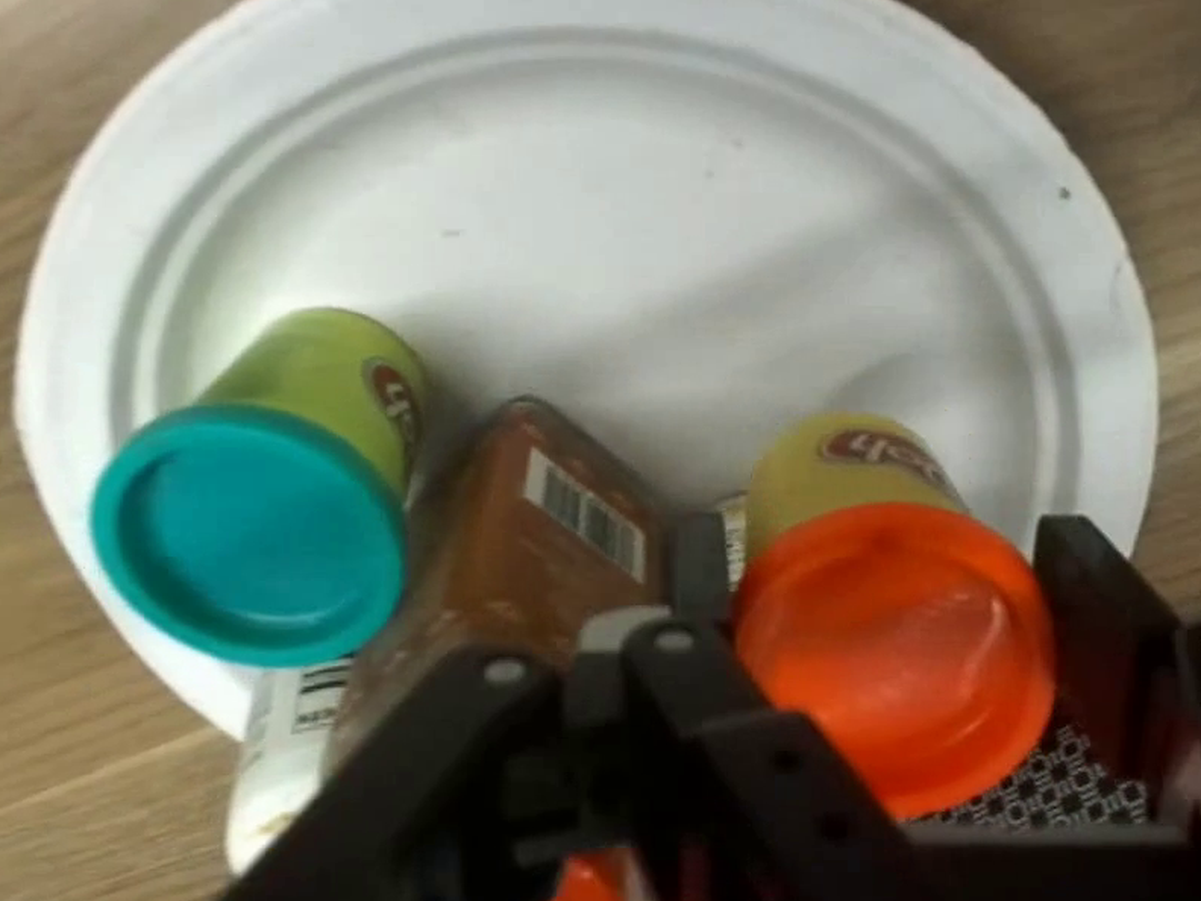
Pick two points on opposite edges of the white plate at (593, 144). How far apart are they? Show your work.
Physical size ≈ 19.7 cm
Opposite edges: (17, 399), (1087, 175)
Apparent size = √((1087 − 17)² + (399 − 175)²) = 1093 px
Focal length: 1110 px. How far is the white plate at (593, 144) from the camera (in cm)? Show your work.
Depth = focal length × physical size / apparent size = 1110 × 19.7 / 1093 = 20.0 cm
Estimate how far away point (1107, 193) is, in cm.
20.8
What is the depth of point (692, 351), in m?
0.225
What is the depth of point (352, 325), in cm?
21.7
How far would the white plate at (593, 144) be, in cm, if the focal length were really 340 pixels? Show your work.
Depth = focal length × physical size / apparent size = 340 × 19.7 / 1093 = 6.1 cm
